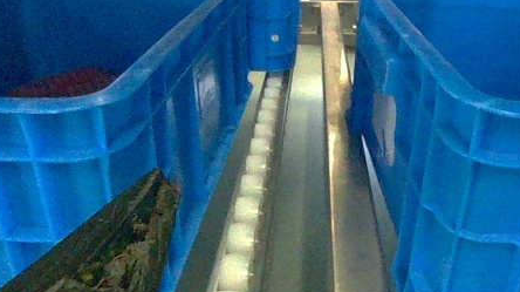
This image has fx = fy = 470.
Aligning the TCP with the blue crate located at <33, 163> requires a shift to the left.
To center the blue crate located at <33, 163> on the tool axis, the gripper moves 14.7 cm left and 7.3 cm down.
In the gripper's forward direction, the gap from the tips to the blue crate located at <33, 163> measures 9.5 cm.
